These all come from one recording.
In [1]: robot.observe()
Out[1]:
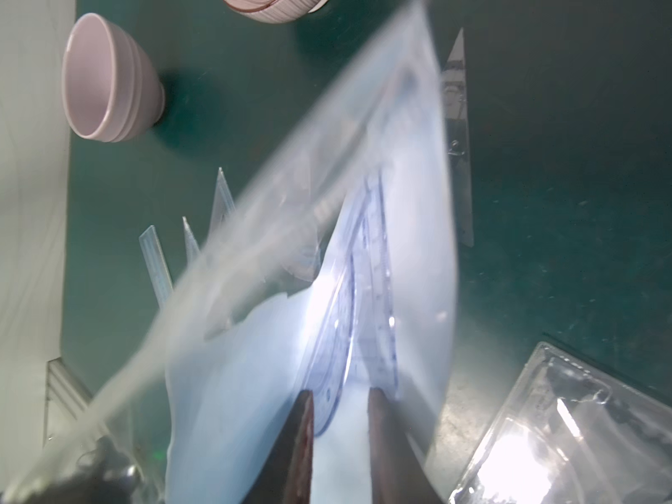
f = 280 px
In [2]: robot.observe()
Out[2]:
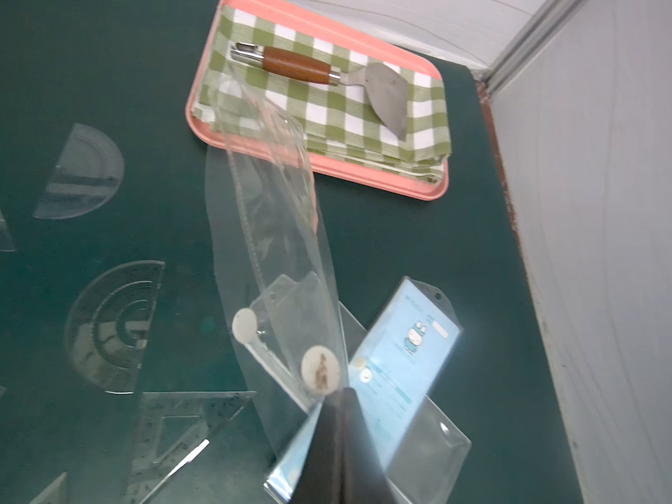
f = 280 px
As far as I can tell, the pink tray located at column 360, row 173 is 33.6 centimeters from the camera.
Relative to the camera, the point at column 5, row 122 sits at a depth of 24.7 centimeters.
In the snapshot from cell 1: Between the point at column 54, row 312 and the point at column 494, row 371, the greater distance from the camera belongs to the point at column 54, row 312.
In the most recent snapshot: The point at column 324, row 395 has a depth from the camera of 9.2 centimeters.
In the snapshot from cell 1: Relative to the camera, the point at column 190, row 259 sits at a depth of 33.4 centimeters.
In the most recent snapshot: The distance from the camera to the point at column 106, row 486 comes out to 20.3 centimeters.
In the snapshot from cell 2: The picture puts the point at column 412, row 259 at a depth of 33.4 centimeters.
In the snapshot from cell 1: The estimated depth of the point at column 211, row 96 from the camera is 30.3 centimeters.
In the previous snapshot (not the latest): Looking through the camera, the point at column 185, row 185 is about 33.2 centimeters away.
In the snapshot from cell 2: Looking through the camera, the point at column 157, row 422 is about 22.1 centimeters away.
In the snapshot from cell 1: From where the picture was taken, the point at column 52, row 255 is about 49.5 centimeters away.
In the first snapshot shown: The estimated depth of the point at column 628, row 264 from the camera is 15.3 centimeters.
